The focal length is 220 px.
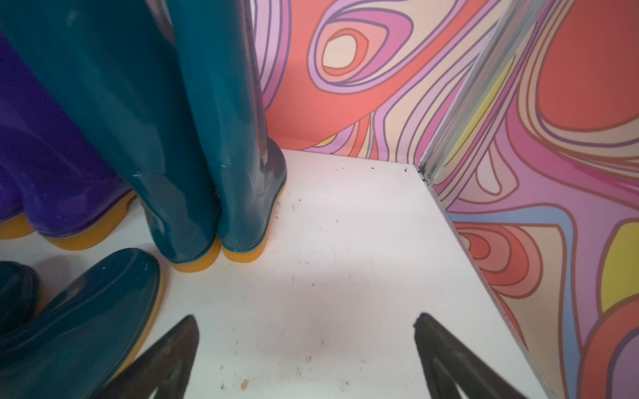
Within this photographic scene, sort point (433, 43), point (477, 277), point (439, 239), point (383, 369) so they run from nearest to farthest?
1. point (383, 369)
2. point (477, 277)
3. point (439, 239)
4. point (433, 43)

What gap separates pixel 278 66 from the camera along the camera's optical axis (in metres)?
0.422

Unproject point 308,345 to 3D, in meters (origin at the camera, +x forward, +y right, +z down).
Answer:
(0.237, 0.000, 0.145)

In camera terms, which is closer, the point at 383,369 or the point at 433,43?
the point at 383,369

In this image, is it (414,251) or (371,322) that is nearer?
(371,322)

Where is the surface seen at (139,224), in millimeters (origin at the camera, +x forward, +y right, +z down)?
(306, -231, 33)

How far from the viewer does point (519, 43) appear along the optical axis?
35.9cm

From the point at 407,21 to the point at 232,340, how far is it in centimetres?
50.9

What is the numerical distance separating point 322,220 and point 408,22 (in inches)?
13.66

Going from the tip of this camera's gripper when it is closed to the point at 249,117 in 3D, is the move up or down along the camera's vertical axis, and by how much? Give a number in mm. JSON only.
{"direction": "up", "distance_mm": 108}

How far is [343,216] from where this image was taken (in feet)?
1.229

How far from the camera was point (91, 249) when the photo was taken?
27.2 centimetres

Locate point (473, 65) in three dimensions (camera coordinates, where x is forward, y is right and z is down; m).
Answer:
(0.413, 0.307, -0.232)

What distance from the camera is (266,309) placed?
0.840 ft

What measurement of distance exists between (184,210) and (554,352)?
462 millimetres

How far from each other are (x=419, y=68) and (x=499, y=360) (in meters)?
0.438

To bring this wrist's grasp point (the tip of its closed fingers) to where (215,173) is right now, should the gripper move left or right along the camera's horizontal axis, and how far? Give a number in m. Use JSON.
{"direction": "left", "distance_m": 0.080}

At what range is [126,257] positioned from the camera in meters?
0.233

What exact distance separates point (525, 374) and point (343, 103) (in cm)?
45.8

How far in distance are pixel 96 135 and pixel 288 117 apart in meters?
0.373

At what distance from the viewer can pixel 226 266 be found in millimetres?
286

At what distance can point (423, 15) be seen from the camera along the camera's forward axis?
0.374 m

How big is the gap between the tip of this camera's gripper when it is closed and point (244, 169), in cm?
13.8

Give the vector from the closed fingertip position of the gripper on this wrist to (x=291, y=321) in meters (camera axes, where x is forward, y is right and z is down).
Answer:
(0.156, -0.020, 0.078)

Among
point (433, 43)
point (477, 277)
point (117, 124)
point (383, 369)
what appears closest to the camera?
point (117, 124)

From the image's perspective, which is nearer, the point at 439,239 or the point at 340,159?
the point at 439,239

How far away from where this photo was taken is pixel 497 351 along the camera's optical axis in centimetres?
26.3
